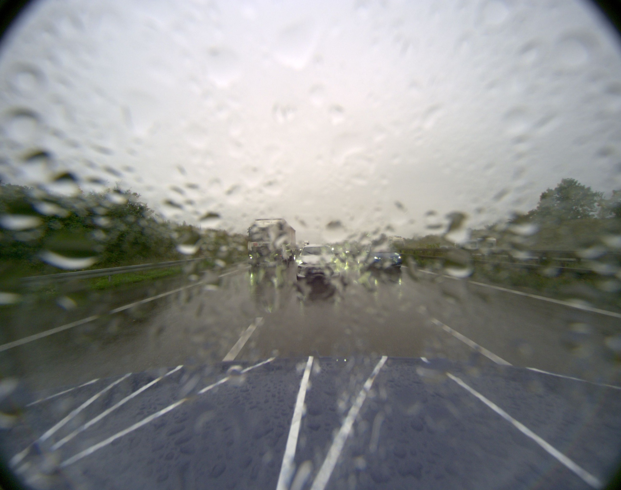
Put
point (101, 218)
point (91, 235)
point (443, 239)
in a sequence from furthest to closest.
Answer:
point (443, 239), point (101, 218), point (91, 235)

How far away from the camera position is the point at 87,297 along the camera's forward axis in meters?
8.35

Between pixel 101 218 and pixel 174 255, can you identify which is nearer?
pixel 101 218

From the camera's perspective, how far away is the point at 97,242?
12265 mm

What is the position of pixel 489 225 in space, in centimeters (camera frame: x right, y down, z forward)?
(4155, -519, 5106)

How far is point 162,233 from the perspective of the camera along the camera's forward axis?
17.5 metres

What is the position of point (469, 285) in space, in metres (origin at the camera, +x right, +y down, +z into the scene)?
(6.00, 1.44, 8.29)

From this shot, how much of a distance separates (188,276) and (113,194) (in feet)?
28.4

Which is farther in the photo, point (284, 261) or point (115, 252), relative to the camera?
point (284, 261)

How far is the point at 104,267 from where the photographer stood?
13.1 meters

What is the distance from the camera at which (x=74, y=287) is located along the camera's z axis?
9.51 m

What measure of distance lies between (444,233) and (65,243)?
76.7 metres

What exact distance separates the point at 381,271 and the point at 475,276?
4.65 meters

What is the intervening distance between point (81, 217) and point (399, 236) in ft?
144

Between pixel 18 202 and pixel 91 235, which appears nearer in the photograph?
pixel 18 202

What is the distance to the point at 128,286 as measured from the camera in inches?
401

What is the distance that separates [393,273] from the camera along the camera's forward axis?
12139mm

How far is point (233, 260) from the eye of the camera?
23.4 m

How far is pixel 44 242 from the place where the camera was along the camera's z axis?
10.0m

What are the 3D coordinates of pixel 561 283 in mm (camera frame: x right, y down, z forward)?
(7191, 1025, 6268)

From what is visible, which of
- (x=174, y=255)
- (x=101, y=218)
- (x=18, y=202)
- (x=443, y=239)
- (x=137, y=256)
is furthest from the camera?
(x=443, y=239)

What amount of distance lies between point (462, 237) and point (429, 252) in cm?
4917

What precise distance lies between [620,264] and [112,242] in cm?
2168
